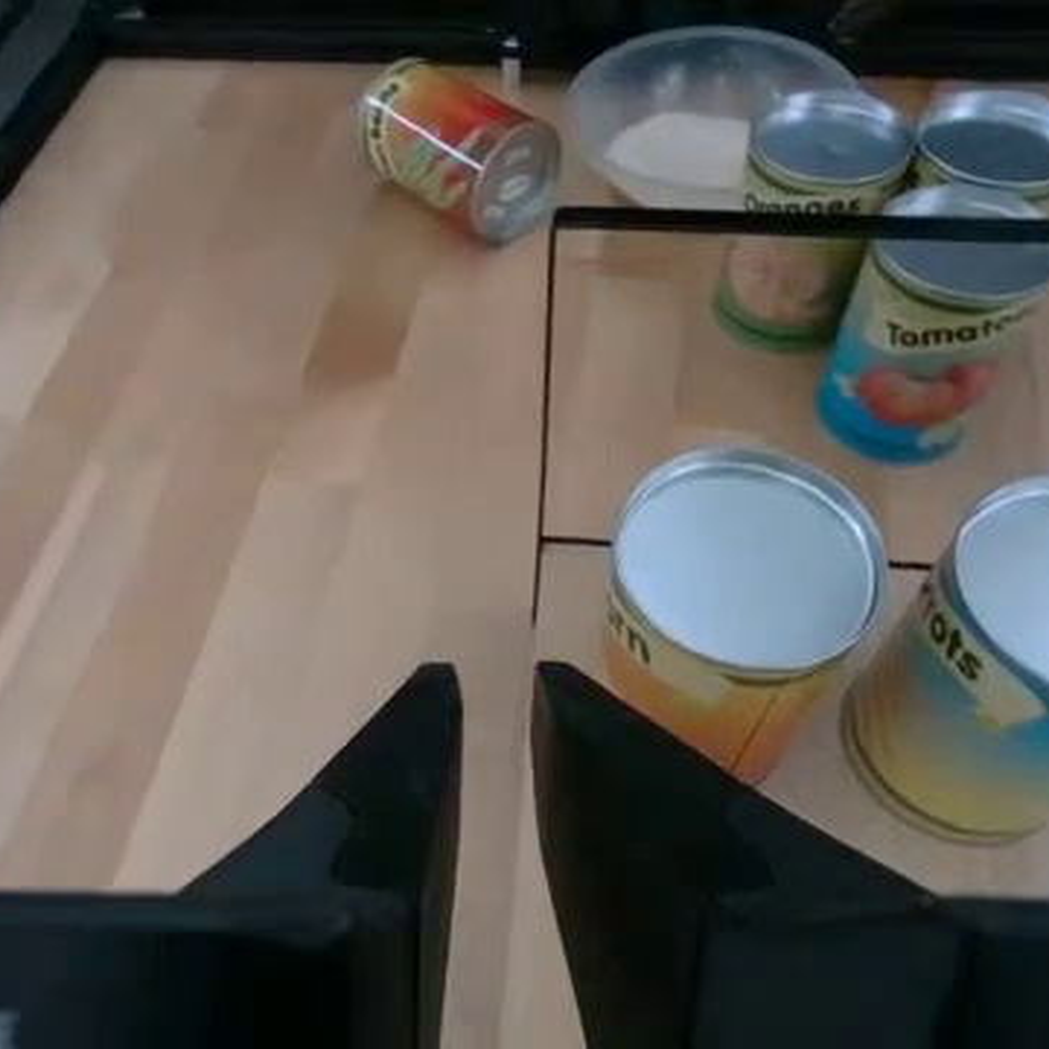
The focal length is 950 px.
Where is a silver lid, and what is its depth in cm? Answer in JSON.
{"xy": [831, 141], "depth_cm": 40.9}
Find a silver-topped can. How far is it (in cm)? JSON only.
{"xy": [1006, 141], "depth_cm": 39.9}
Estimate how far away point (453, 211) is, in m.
0.52
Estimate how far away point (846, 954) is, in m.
0.04
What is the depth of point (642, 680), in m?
0.26
